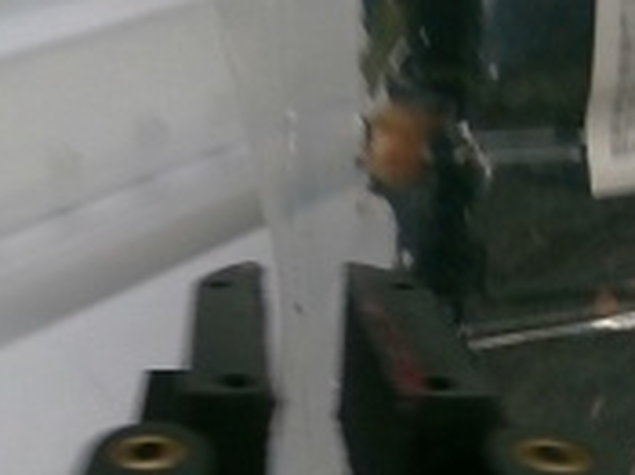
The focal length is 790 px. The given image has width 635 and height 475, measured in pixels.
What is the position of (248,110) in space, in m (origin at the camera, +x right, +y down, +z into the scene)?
(-0.020, -0.035, 0.222)

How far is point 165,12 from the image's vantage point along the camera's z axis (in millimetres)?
177

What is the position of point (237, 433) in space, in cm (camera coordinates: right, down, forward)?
(-0.8, 1.9, 7.6)

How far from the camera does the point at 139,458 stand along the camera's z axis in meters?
0.069

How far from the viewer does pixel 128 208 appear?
0.672 feet

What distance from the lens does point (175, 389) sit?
7.9 cm

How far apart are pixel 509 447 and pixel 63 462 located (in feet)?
0.339

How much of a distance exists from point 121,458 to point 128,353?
0.106m

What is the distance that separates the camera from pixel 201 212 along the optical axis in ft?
0.686

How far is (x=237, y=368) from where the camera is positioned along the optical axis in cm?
8.1

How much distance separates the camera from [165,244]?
19.8 cm

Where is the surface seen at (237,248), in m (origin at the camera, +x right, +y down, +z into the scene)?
(-0.021, 0.003, 0.201)

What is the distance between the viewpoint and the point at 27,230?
0.630 ft

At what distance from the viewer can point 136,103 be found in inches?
7.45
